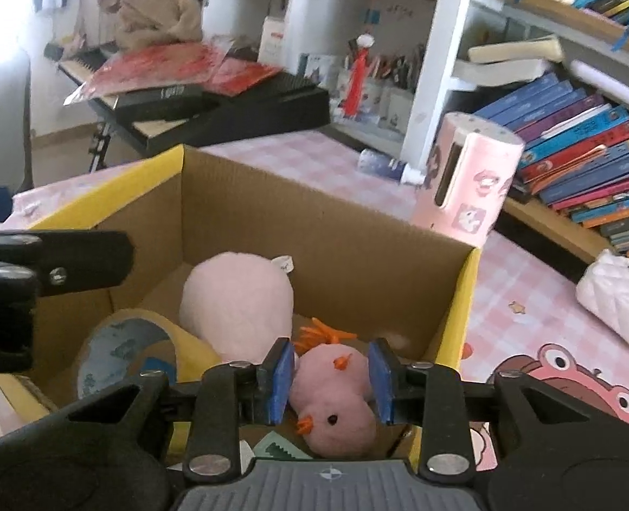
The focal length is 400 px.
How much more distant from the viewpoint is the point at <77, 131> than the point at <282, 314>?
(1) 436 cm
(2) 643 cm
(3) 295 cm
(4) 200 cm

(4) 200 cm

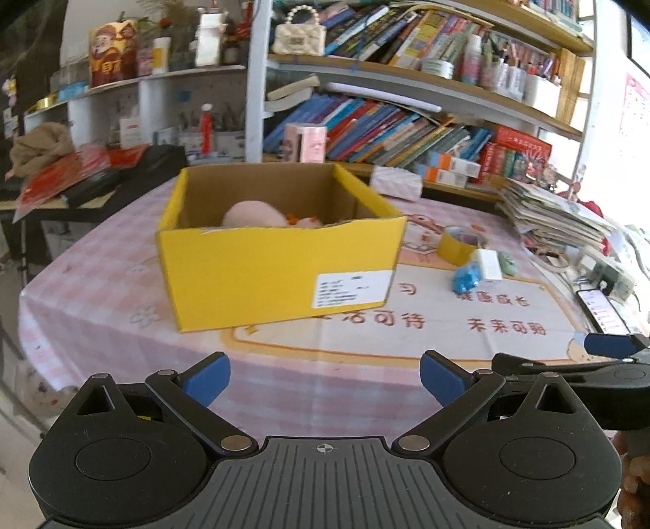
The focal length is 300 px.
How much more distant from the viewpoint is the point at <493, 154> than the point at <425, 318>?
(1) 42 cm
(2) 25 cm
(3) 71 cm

(1) 42 cm

